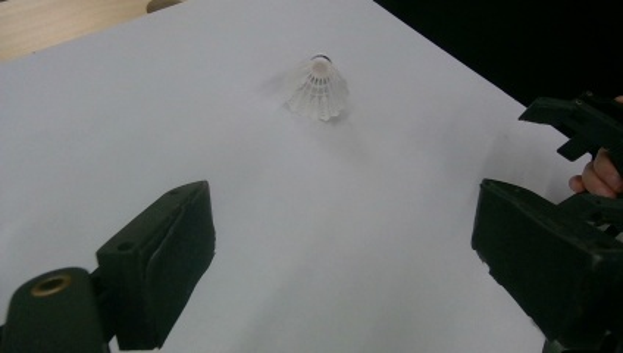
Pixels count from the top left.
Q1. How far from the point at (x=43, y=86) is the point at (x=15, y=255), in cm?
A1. Around 14.4 centimeters.

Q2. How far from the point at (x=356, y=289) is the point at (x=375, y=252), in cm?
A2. Around 3.7 centimeters.

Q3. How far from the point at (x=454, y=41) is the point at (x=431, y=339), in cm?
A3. Around 43.1 centimeters.

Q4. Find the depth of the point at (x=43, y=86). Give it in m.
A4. Around 0.263 meters.

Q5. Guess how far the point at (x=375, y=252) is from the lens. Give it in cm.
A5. Around 27.3 centimeters.

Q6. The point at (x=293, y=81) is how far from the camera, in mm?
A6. Around 345 millimeters.

